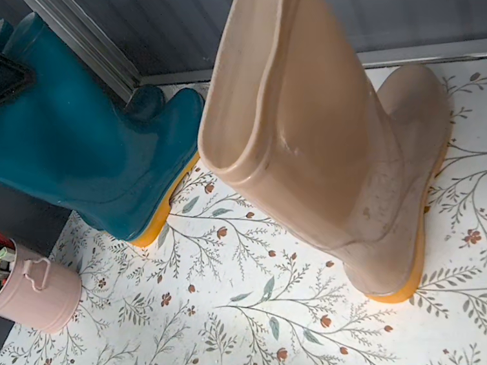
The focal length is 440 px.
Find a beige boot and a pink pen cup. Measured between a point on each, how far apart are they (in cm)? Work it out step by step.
Beige boot: at (330, 152), depth ≈ 26.1 cm
Pink pen cup: at (37, 298), depth ≈ 57.9 cm
Difference across the image ≈ 34.5 cm
Depth difference = 57.9 - 26.1 = 31.8 cm
Distance = √(difference across the image² + depth difference²) = √(34.5² + 31.8²) = 46.9 cm
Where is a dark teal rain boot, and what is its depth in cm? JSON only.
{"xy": [102, 161], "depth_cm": 54.5}
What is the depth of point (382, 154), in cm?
31.9
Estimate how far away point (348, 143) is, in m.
0.28
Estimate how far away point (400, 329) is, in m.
0.38
